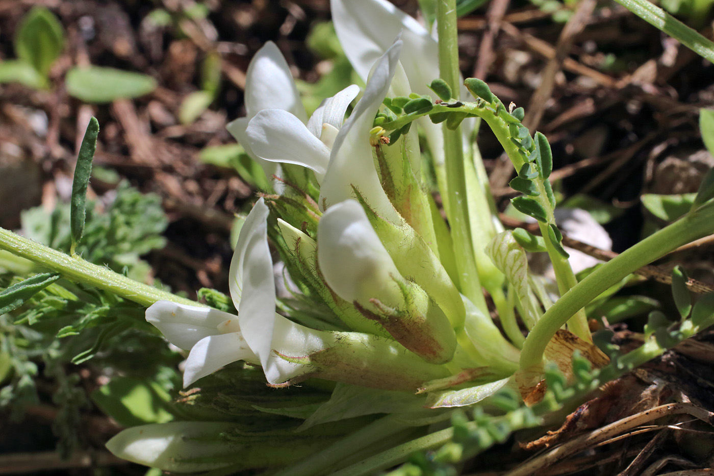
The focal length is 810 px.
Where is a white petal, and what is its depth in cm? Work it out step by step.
Pixel: (360, 148)
Edge pixels: (350, 196), (394, 42)
Apparent size = sqrt((394 - 350)^2 + (196 - 42)^2) = 160 px
Physical size ≈ 1.2 cm
Depth = focal length * physical size / apparent size = 810 * 1.2 / 160 = 6.1 cm
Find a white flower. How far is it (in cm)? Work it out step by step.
Pixel: (251, 319)
Edge pixels: (185, 386), (266, 206)
Apparent size = sqrt((266 - 185)^2 + (386 - 206)^2) = 197 px
Physical size ≈ 1.5 cm
Depth = focal length * physical size / apparent size = 810 * 1.5 / 197 = 6.2 cm
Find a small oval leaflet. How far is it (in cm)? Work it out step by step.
Pixel: (82, 181)
Edge pixels: (72, 252), (92, 117)
Apparent size = sqrt((92 - 72)^2 + (252 - 117)^2) = 136 px
Physical size ≈ 1.2 cm
Depth = focal length * physical size / apparent size = 810 * 1.2 / 136 = 7.1 cm
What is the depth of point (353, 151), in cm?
6.2
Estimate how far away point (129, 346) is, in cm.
8.2
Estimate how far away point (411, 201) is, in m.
0.07
